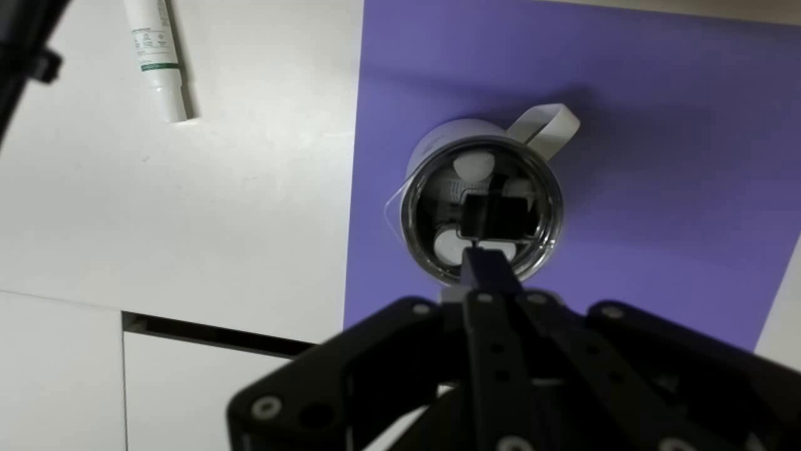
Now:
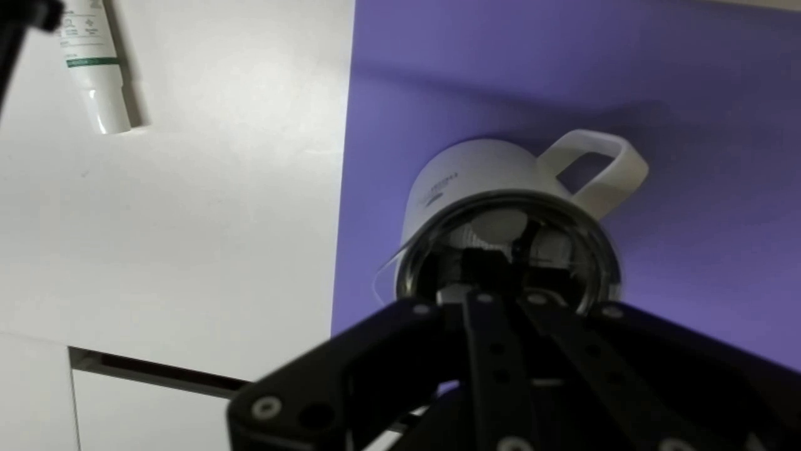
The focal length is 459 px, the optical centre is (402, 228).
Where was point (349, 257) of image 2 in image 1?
[360, 221]
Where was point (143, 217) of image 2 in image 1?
[192, 193]
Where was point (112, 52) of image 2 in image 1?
[175, 59]
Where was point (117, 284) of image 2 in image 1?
[167, 253]
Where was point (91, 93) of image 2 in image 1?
[158, 90]
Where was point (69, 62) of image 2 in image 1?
[143, 67]
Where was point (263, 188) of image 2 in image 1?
[290, 166]
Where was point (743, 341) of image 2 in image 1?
[683, 281]
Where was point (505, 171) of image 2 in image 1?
[478, 131]
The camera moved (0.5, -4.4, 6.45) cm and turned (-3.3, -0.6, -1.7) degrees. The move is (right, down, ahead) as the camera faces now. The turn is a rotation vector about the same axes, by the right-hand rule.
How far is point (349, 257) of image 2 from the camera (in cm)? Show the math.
In image 1: (360, 221)
Lens distortion: small
Corrected for the turn = (360, 221) rotated by (3.3, 0.6, 1.7) degrees = (365, 193)
Shift in y = 193 - 257 = -64 px
Pixels from centre = 193 - 228 = -35 px
Depth = (focal length * move down - pixels from centre * move ahead) / shift = (459 * (-4.4) - (-35) * 6.45) / (-64) = (-2019.6 - (-225.75)) / (-64) = -1793.85 / (-64) = 28.0 cm
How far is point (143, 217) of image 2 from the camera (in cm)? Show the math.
In image 1: (192, 193)
Lens distortion: small
Corrected for the turn = (192, 193) rotated by (3.3, 0.6, 1.7) degrees = (198, 160)
Shift in y = 160 - 217 = -57 px
Pixels from centre = 160 - 228 = -68 px
Depth = (focal length * move down - pixels from centre * move ahead) / shift = (459 * (-4.4) - (-68) * 6.45) / (-57) = (-2019.6 - (-438.6)) / (-57) = -1581 / (-57) = 27.7 cm
